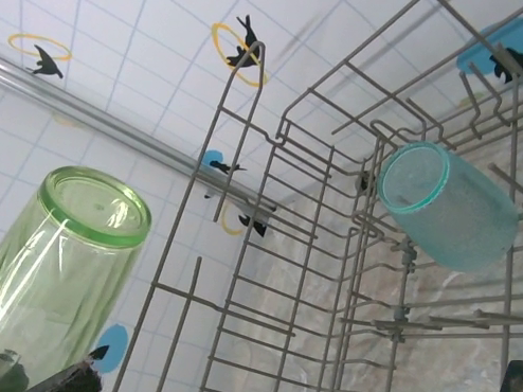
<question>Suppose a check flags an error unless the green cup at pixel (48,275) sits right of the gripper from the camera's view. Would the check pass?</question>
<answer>no</answer>
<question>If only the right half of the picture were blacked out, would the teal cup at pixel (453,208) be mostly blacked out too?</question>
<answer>yes</answer>
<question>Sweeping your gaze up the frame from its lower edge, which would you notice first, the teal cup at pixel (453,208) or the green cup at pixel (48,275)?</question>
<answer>the green cup</answer>
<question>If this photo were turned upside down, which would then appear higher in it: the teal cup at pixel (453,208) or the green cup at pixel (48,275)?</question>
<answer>the green cup</answer>
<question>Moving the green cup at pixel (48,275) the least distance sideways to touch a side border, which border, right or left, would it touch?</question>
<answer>left</answer>
